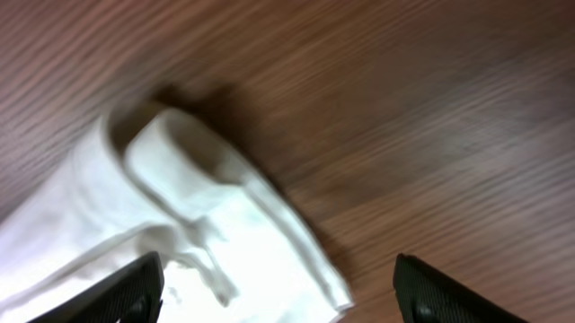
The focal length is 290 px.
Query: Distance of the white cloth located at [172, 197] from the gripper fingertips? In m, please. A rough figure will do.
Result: 0.06 m
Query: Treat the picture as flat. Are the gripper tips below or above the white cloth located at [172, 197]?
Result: below
